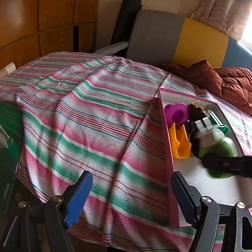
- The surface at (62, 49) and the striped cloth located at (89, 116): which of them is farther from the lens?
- The surface at (62, 49)
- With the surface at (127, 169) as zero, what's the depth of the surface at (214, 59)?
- 55.1 cm
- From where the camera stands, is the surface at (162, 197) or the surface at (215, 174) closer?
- The surface at (215, 174)
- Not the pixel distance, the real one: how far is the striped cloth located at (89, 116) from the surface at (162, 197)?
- 20.3 cm
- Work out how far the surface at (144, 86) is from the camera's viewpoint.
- 36.7 cm
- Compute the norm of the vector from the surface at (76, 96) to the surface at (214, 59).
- 100.1 cm
